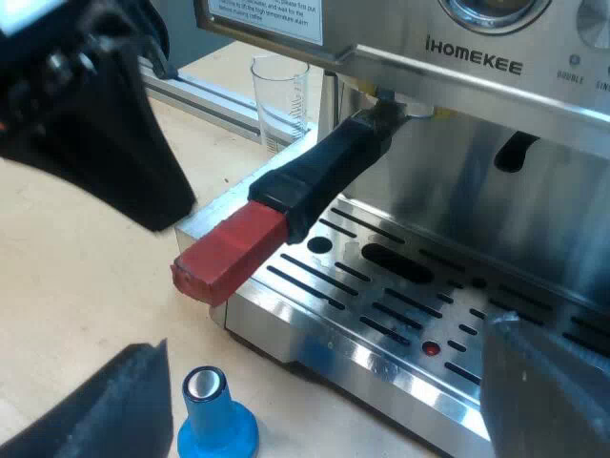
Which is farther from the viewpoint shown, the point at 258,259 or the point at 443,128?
the point at 443,128

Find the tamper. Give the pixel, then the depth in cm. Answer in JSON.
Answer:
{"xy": [213, 415], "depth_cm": 32.9}

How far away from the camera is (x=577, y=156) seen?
0.332 m

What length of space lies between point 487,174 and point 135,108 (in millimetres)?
229

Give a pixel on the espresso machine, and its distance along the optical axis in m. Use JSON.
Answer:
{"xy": [477, 67], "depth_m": 0.223}

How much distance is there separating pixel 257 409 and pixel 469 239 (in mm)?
188

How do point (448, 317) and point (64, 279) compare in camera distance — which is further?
point (64, 279)

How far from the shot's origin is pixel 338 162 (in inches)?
10.54

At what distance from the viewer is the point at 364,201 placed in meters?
0.457

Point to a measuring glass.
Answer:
(279, 95)

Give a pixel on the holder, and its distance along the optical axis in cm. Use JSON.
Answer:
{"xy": [388, 112], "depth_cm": 30.0}

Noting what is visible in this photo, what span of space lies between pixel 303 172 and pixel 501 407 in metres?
0.168

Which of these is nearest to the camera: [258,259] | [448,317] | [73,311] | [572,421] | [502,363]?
[572,421]

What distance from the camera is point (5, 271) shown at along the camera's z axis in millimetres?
495

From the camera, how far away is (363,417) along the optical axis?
385 millimetres

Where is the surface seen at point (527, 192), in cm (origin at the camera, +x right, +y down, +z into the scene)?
(13.3, -3.0, 36.6)

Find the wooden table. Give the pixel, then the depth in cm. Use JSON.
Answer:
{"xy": [75, 286], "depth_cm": 47.9}

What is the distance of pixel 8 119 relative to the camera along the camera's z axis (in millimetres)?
212

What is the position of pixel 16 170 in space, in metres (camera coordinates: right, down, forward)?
(-0.306, -0.072, 0.605)

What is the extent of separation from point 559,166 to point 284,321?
7.57 inches

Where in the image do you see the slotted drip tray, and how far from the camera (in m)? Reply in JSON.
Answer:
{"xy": [401, 306], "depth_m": 0.381}

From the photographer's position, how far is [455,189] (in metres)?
0.398

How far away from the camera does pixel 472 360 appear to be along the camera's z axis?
349mm
